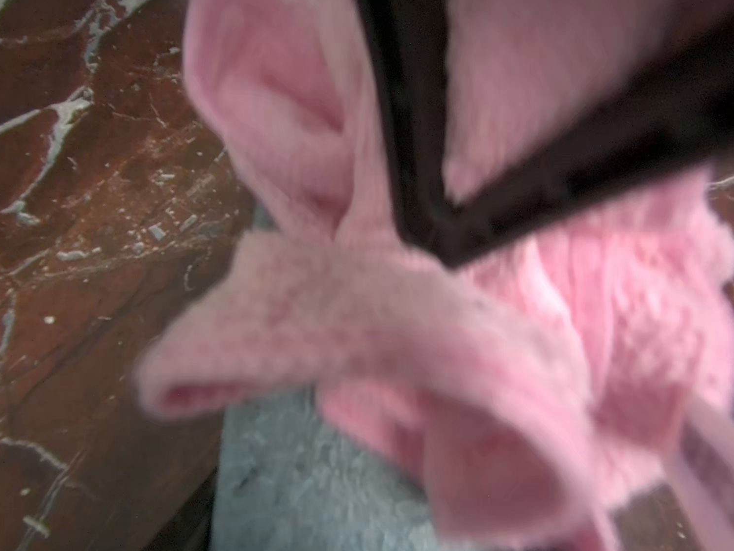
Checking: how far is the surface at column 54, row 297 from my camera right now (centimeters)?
From the lens, the surface at column 54, row 297 is about 11.8 cm away.
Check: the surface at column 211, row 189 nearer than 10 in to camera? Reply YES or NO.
YES
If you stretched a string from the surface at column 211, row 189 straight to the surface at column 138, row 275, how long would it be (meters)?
The surface at column 211, row 189 and the surface at column 138, row 275 sit about 0.041 m from each other.
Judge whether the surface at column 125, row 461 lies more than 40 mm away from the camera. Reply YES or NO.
YES
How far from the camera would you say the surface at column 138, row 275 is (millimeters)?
The estimated depth of the surface at column 138, row 275 from the camera is 121 mm.
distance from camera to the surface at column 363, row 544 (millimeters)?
The camera is separated from the surface at column 363, row 544 by 65 mm.
